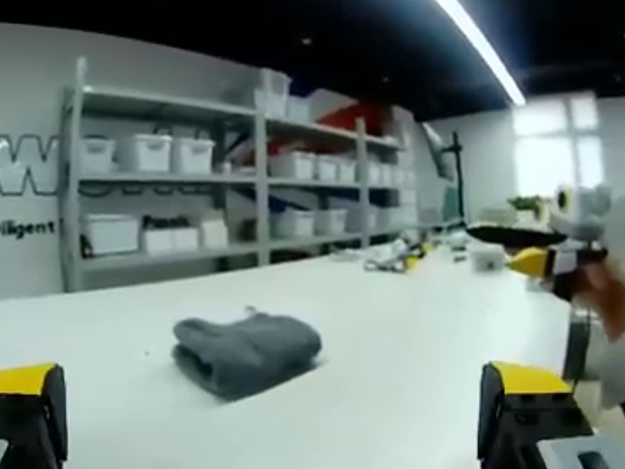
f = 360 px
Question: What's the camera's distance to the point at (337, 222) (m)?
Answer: 3.901 meters

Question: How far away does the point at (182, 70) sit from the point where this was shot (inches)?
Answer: 115.5 inches

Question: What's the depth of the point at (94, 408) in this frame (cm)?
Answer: 37.1 centimeters

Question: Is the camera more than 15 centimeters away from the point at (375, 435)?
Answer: yep

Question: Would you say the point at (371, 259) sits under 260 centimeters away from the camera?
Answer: yep

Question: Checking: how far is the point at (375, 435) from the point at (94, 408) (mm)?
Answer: 356 millimeters

